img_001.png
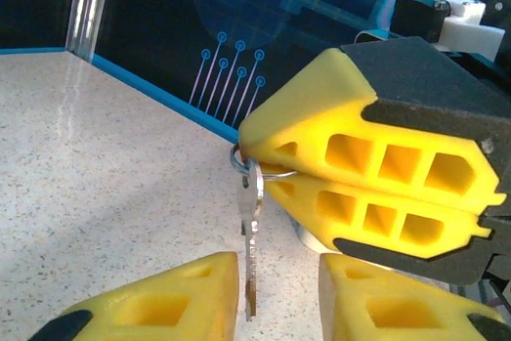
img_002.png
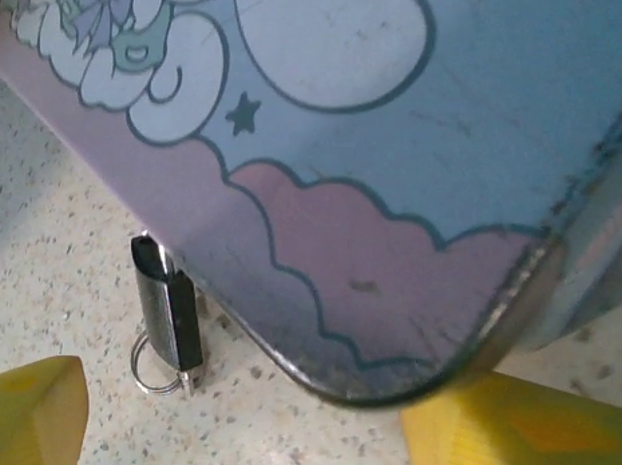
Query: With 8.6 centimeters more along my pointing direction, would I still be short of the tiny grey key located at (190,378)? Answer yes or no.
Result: No
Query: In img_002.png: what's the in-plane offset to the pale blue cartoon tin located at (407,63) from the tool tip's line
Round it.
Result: Go 2 centimeters to the right and 6 centimeters up.
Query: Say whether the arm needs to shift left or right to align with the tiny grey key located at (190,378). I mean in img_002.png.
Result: It's left for the tiny grey key located at (190,378).
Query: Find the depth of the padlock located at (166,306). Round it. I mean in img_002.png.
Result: I'd say 14 centimeters.
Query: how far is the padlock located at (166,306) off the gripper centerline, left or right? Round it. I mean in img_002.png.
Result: Roughly 2 centimeters to the left.
